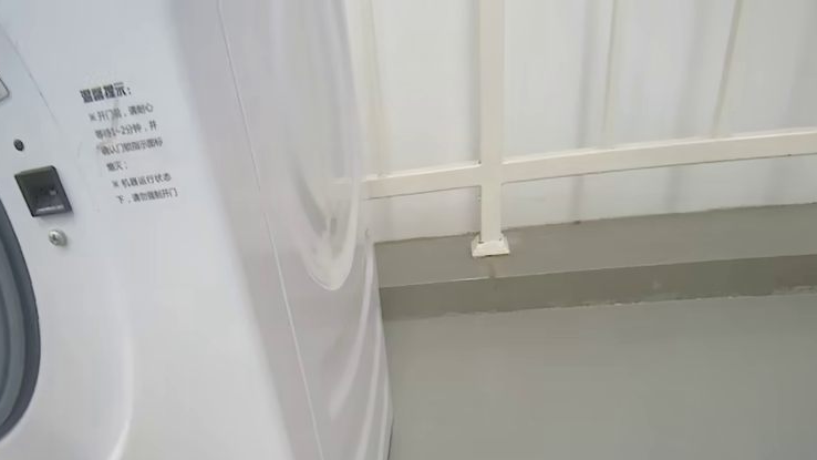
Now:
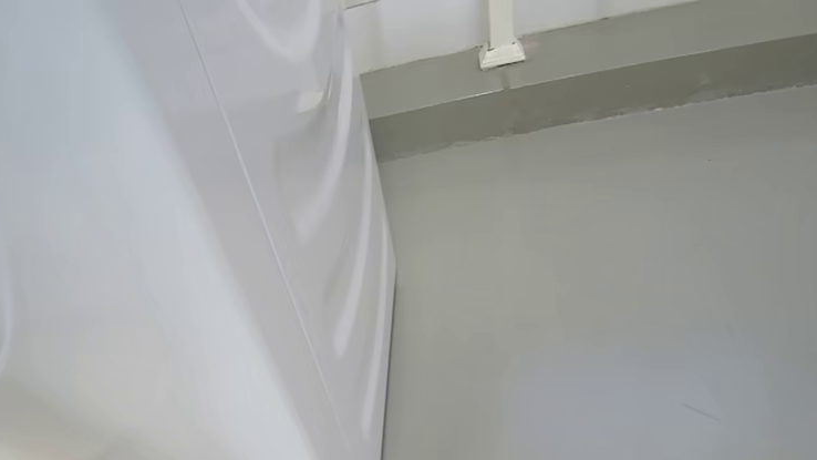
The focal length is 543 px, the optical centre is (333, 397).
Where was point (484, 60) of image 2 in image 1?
[475, 250]
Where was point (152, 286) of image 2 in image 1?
[234, 453]
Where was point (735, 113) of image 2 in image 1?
[681, 314]
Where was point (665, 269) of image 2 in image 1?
[620, 444]
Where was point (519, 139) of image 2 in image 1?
[502, 315]
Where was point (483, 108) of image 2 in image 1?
[473, 288]
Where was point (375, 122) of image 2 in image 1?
[383, 290]
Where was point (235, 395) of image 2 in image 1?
out of view
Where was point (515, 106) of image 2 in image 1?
[500, 290]
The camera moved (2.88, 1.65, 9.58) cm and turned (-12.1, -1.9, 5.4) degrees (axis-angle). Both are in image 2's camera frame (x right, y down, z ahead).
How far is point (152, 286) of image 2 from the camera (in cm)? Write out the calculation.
Match in image 1: (234, 453)
Lens distortion: small
Without the rotation = (234, 453) rotated by (12.1, 1.9, -5.4) degrees = (253, 346)
Parallax in x = 253 - 152 = 101 px
Pixels from centre = 253 - 333 = -80 px
Depth = (focal length * move right - pixels from centre * move ahead) / parallax = (543 * 2.88 - (-80) * 9.58) / 101 = (1563.84 - (-766.4)) / 101 = 2330.24 / 101 = 23.1 cm
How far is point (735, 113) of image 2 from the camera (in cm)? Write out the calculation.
Match in image 1: (681, 314)
Lens distortion: too large to triangulate
Depth: about 73.2 cm
